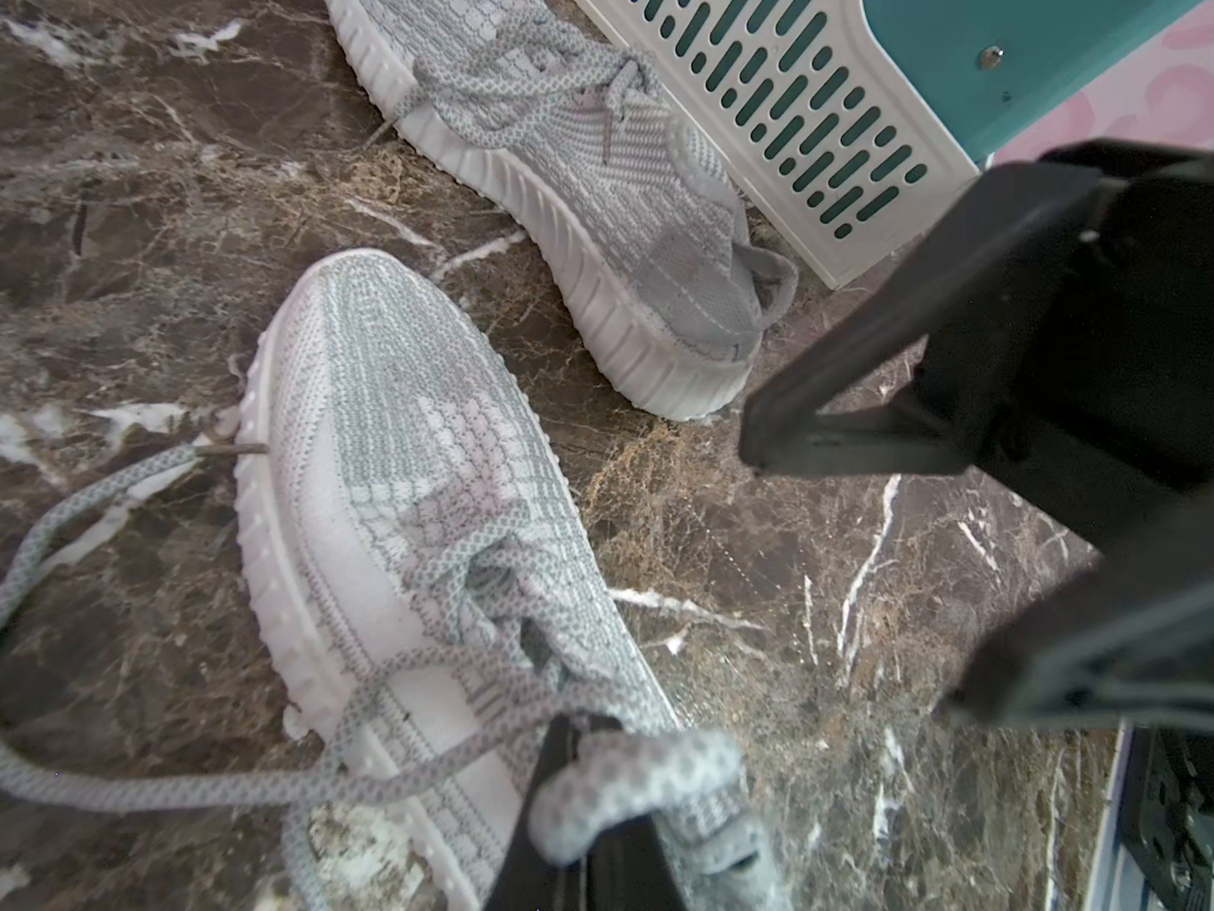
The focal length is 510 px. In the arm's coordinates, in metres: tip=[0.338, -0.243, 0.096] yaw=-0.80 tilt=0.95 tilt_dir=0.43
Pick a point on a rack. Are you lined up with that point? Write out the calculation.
Rack: at (804, 117)
Going straight down, the gripper lands at: (585, 741)
Offset right in the picture ≈ 0.138 m
Offset up in the picture ≈ 0.266 m
Picture right, in the arm's axes = (cos(yaw), sin(yaw)) = (cos(-0.80), sin(-0.80)) = (0.697, -0.717)
Picture up, in the arm's axes = (-sin(yaw), cos(yaw)) = (0.717, 0.697)
Move = offset right · picture right + offset up · picture up = 0.138 · (0.697, -0.717) + 0.266 · (0.717, 0.697) = (0.287, 0.086) m
Target = tip + move = (0.338, -0.243) + (0.287, 0.086) = (0.625, -0.157) m
Length of the move = √(0.287² + 0.086²) = 0.300 m
Lined up (within 0.02 m)? 0.300 ≥ 0.02, so no
